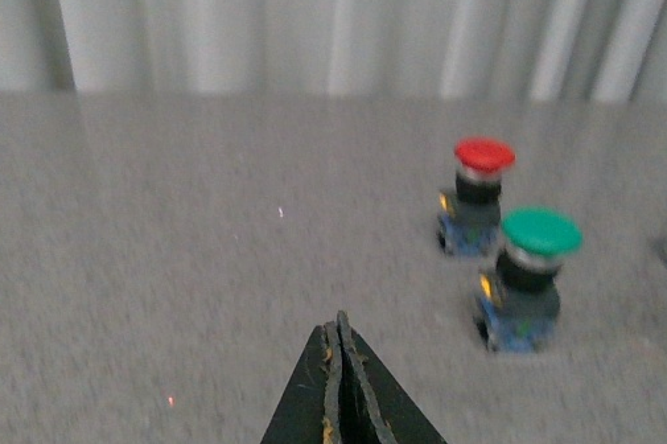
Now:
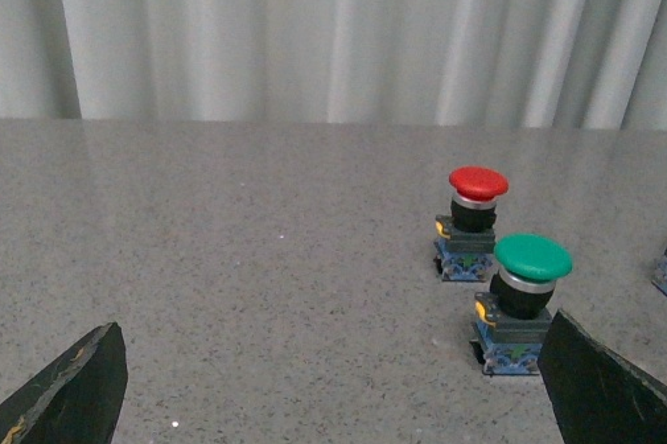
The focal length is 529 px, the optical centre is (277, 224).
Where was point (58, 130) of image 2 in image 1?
[52, 101]
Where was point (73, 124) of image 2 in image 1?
[67, 96]
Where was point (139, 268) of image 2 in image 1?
[134, 243]
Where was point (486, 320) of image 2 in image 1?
[491, 296]
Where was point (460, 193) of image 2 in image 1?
[465, 167]
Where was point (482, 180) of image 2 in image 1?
[487, 153]
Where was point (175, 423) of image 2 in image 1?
[170, 401]
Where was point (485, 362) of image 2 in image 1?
[489, 338]
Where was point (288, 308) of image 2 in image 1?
[287, 283]
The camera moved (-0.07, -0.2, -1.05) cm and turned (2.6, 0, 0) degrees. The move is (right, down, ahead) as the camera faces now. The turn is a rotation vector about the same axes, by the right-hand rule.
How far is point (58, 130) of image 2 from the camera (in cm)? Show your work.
Same point in image 1: (52, 101)
Lens distortion: small
Corrected for the turn = (52, 101) rotated by (-2.6, 0, 0) degrees = (54, 126)
Disparity in x = 54 - 58 = -4 px, too small to triangulate
Depth: about 65.2 cm
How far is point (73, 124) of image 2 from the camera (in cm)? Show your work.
Same point in image 1: (67, 96)
Lens distortion: small
Corrected for the turn = (67, 96) rotated by (-2.6, 0, 0) degrees = (69, 121)
Disparity in x = 69 - 73 = -4 px, too small to triangulate
Depth: about 66.8 cm
